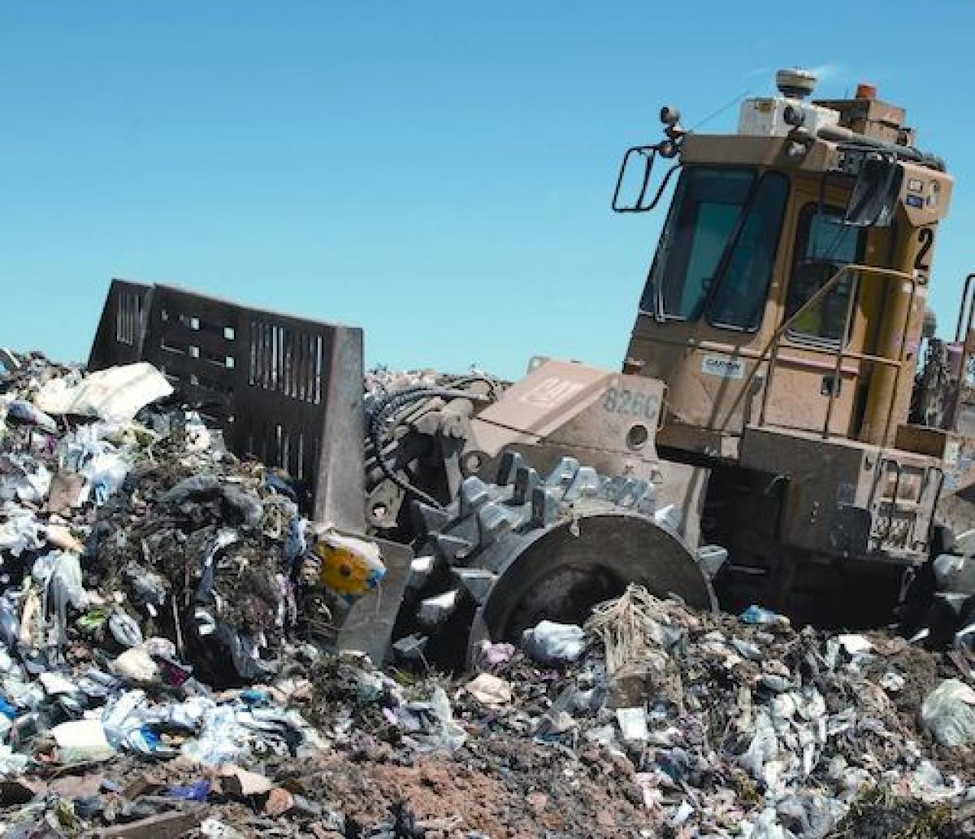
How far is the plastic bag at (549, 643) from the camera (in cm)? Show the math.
Edges: (520, 643), (586, 643)
Actual size ≈ 29.0 cm
Size in the image = 586 - 520 = 66 px
Focal length ≈ 1540 px
Distance = focal length * actual size / size in the image = 1540 * 29.0 / 66 = 676.7 cm
